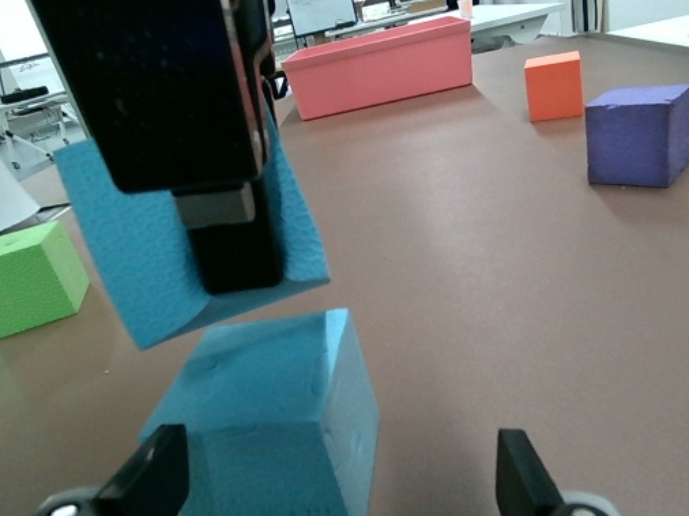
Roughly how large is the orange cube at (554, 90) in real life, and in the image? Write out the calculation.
Real size: about 6.8 cm
Opposite edges: (551, 56), (557, 117)
Size in pixels = sqrt((557 - 551)^2 + (117 - 56)^2) = 61 px
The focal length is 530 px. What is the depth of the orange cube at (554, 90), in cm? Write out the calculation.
Depth = focal length * real size / size in pixels = 530 * 6.8 / 61 = 59.1 cm
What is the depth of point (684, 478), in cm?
17.7
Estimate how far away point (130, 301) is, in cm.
15.3
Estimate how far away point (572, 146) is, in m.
0.509
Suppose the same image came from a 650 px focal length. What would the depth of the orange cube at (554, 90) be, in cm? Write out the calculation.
Depth = focal length * real size / size in pixels = 650 * 6.8 / 61 = 72.5 cm
